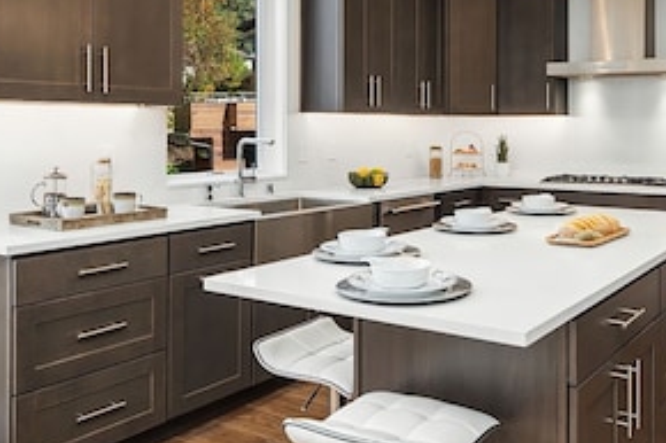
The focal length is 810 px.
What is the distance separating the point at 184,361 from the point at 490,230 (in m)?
1.44

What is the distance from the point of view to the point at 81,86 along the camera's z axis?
3.41m

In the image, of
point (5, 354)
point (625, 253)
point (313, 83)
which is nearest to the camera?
point (625, 253)

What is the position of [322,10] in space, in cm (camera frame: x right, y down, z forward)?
(-5, -128, 492)

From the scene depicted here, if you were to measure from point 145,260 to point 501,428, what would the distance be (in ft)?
6.05

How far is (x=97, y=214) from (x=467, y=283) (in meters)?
1.85

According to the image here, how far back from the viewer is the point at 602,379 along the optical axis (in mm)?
1957

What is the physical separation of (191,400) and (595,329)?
212cm

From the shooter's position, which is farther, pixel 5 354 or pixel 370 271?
pixel 5 354

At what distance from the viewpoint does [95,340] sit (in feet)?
10.4

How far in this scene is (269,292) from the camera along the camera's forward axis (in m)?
2.01

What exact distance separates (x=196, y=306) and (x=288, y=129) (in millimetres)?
1676

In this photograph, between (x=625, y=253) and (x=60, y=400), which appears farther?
(x=60, y=400)

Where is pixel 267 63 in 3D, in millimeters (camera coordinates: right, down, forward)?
(-372, -944, 4902)

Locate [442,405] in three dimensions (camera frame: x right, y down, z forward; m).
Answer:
(0.26, 0.43, 1.89)

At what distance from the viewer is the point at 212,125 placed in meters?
4.56

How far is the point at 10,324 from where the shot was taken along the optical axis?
290 centimetres

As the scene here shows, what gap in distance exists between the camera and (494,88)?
19.5 ft

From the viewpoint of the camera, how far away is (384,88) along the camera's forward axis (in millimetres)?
5255

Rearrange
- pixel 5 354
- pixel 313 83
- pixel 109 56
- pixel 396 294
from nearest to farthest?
pixel 396 294
pixel 5 354
pixel 109 56
pixel 313 83

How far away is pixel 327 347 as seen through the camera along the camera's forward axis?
2.51 m

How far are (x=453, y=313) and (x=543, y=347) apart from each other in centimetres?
25

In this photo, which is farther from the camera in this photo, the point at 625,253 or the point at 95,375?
the point at 95,375
